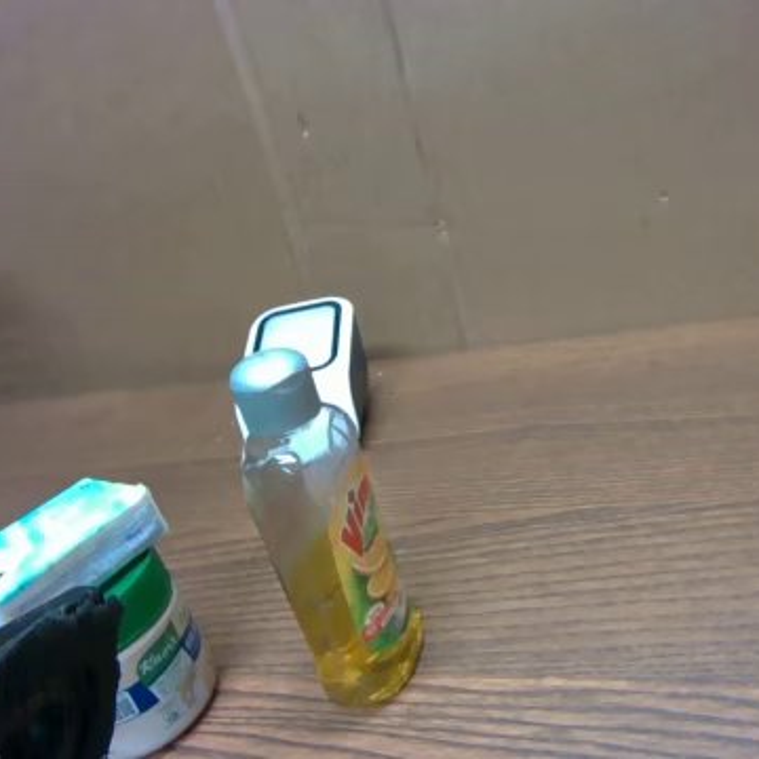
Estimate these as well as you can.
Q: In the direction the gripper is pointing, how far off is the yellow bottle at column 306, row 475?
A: 15.5 centimeters.
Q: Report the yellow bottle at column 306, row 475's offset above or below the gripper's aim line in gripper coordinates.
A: Down: 7.5 centimeters.
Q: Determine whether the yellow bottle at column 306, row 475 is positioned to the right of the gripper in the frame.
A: No.
